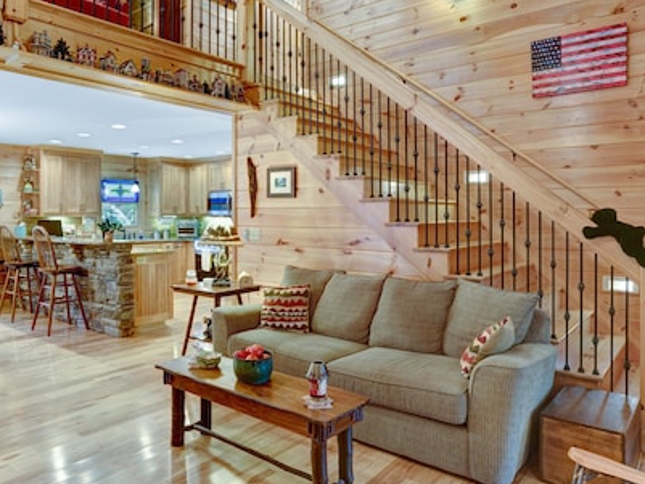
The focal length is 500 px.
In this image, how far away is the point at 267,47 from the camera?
5183 mm

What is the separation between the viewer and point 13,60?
330cm

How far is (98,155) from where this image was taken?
792cm

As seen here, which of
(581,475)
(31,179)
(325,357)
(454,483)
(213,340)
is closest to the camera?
(581,475)

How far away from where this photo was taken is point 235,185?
4942mm

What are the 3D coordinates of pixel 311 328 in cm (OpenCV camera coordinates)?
(-10, 64, 372)

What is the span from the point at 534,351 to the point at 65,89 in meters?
3.92

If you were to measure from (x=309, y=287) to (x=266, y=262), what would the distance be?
103cm

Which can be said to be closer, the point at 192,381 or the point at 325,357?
the point at 192,381

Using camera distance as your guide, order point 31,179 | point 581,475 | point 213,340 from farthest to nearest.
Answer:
1. point 31,179
2. point 213,340
3. point 581,475

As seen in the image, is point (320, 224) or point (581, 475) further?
point (320, 224)

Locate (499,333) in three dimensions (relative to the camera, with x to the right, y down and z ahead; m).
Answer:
(0.89, 0.47, 2.66)

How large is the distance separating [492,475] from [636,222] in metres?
2.39

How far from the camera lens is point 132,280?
5263mm

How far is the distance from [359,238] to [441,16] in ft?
7.18

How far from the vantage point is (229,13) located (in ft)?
20.5

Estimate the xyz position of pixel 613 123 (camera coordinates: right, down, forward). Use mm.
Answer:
(2131, -885, 3868)

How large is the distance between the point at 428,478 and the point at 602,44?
3.30 meters

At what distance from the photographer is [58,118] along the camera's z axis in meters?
5.13

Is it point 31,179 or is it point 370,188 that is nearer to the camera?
point 370,188

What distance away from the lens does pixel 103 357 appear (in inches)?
173

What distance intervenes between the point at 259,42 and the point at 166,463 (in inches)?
162

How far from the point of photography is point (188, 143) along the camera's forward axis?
7.24 meters
